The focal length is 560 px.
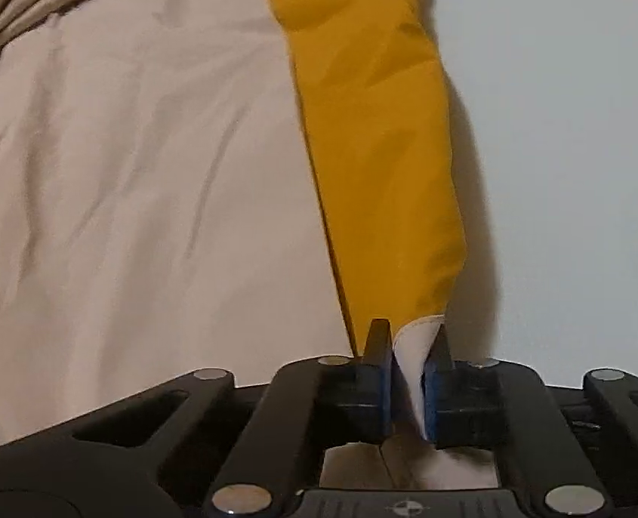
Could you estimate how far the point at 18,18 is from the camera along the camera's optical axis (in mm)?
373

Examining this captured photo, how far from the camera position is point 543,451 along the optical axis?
6.7cm

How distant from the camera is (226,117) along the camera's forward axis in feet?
0.811

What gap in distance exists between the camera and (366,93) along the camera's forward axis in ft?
0.694

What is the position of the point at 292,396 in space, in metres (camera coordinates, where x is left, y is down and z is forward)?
(0.005, 0.022, 0.091)

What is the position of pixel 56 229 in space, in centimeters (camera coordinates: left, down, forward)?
(12.9, -1.1, 25.5)

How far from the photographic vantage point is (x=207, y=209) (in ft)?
0.754

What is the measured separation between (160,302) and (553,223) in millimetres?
152

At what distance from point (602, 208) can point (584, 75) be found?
6.7cm

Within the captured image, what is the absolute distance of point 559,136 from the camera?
20.6 cm

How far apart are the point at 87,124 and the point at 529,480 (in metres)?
0.284

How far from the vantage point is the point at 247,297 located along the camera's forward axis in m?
0.206

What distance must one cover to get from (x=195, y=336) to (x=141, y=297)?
33 mm

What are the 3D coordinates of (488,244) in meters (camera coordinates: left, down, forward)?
(-0.060, -0.005, 0.197)

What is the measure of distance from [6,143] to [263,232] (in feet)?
0.628

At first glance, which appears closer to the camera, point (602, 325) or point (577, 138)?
point (602, 325)

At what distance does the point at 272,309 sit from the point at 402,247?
0.201 feet

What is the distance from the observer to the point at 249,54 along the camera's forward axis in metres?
0.259

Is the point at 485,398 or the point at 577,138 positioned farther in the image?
the point at 577,138

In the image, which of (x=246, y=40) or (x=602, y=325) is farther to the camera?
(x=246, y=40)

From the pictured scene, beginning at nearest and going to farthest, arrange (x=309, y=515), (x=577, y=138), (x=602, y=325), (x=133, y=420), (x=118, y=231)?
(x=309, y=515), (x=133, y=420), (x=602, y=325), (x=577, y=138), (x=118, y=231)

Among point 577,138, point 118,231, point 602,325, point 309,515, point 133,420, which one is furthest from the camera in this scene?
point 118,231

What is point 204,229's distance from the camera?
22.6 centimetres
